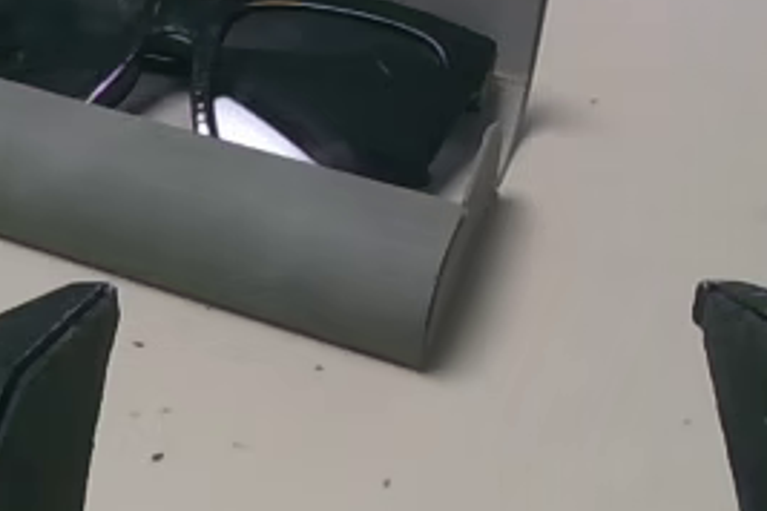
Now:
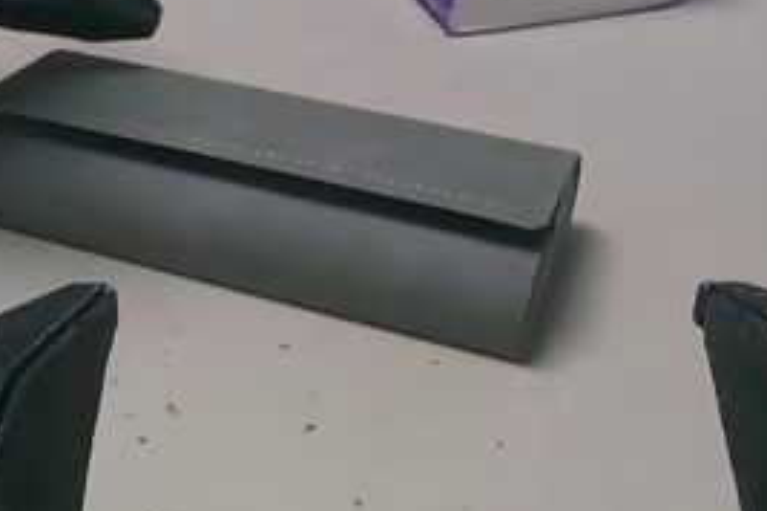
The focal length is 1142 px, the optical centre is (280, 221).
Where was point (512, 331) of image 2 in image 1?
[411, 328]
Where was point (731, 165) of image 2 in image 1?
[692, 104]
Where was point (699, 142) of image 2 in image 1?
[657, 73]
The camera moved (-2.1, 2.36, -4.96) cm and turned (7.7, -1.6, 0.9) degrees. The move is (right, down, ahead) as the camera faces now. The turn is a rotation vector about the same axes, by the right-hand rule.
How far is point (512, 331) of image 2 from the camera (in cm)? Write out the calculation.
Match in image 1: (411, 328)
Lens distortion: small
Corrected for the turn = (411, 328) rotated by (-7.7, 1.6, -0.9) degrees = (450, 484)
Shift in y = 484 - 331 = 153 px
Pixels from centre = 484 - 221 = 263 px
Depth = (focal length × move down - pixels from centre × move ahead) / shift = (1142 × 2.36 - 263 × (-4.96)) / 153 = (2695.12 - (-1304.48)) / 153 = 3999.6 / 153 = 26.1 cm
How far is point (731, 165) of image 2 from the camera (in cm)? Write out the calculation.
Match in image 1: (692, 104)
Lens distortion: small
Corrected for the turn = (692, 104) rotated by (-7.7, 1.6, -0.9) degrees = (726, 251)
Shift in y = 251 - 165 = 86 px
Pixels from centre = 251 - 221 = 30 px
Depth = (focal length × move down - pixels from centre × move ahead) / shift = (1142 × 2.36 - 30 × (-4.96)) / 86 = (2695.12 - (-148.8)) / 86 = 2843.92 / 86 = 33.1 cm
